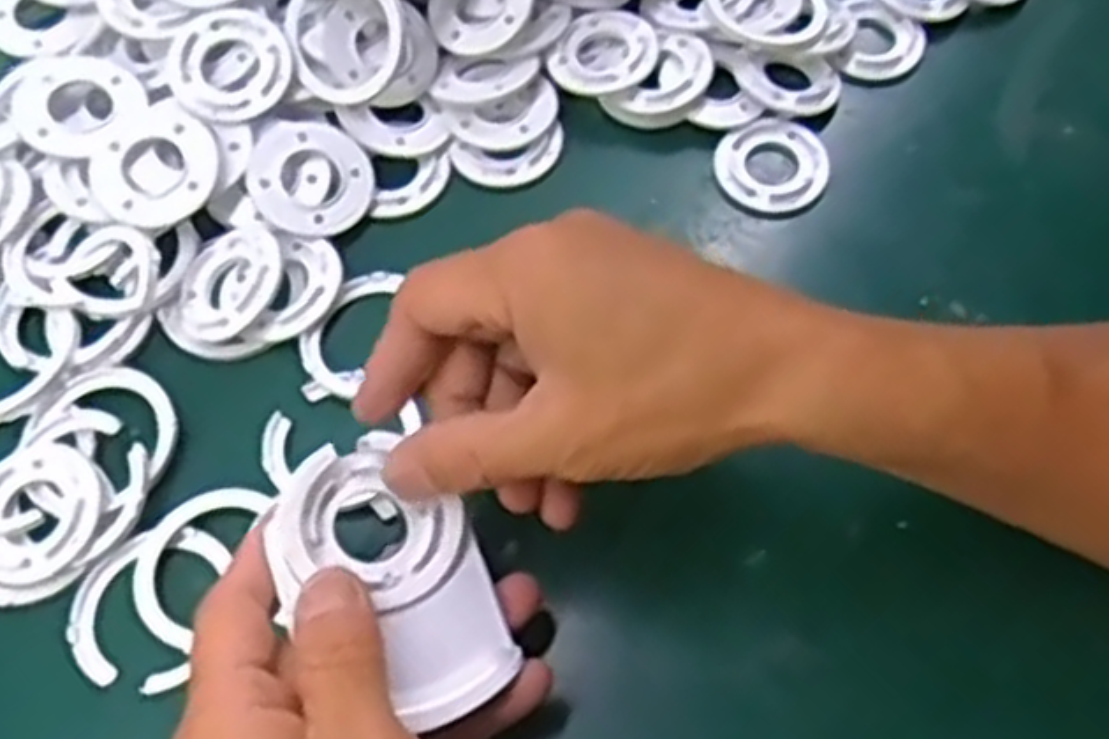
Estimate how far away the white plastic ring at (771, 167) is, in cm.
46.7
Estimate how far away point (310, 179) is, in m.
0.439
